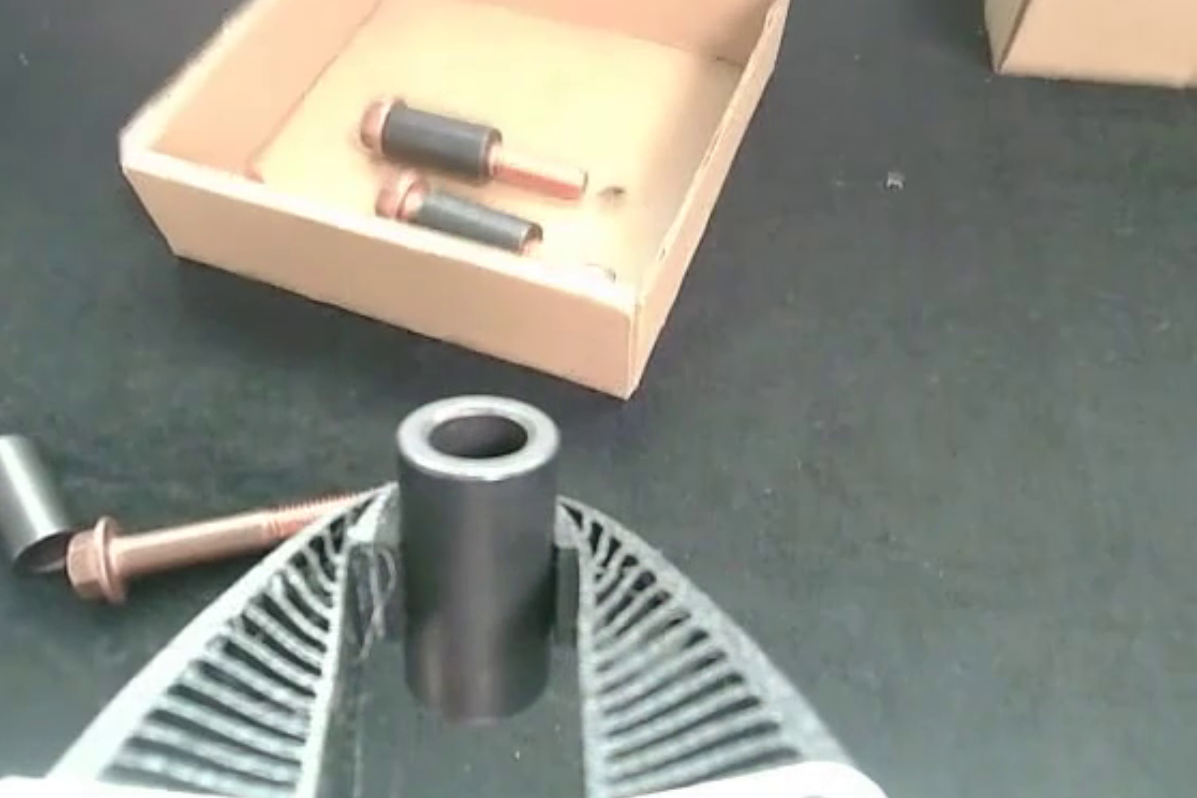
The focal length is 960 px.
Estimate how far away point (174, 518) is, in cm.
25.3
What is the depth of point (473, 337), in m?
0.276
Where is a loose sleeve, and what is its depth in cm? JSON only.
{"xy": [22, 498], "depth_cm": 24.1}
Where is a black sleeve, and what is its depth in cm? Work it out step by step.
Location: (475, 552)
Opposite edges: (478, 395), (478, 723)
Apparent span = 723 - 395 = 328 px
Real span ≈ 4.2 cm
Depth = focal length * real span / apparent span = 960 * 4.2 / 328 = 12.3 cm
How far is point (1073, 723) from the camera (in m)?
0.213
